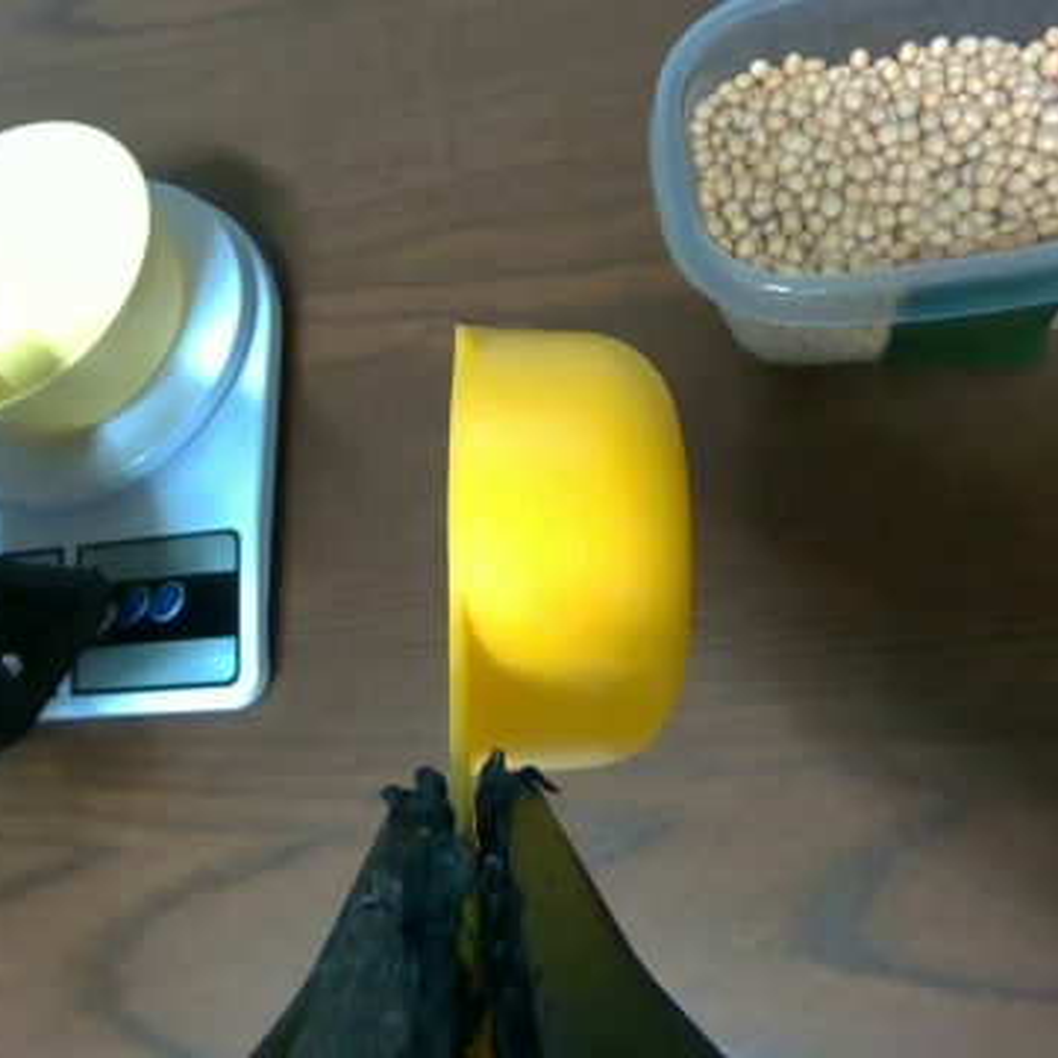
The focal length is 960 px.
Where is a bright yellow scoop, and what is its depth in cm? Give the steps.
Position in the image: (571, 501)
Edges: (451, 570), (689, 570)
Size in pixels = 689 − 451 = 238 px
Real size ≈ 2.6 cm
Distance = focal length × real size / size in pixels = 960 × 2.6 / 238 = 10.5 cm
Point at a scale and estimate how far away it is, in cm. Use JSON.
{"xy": [133, 498], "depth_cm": 35.4}
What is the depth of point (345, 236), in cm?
40.0
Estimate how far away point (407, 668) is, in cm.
32.7
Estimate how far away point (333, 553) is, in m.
0.350
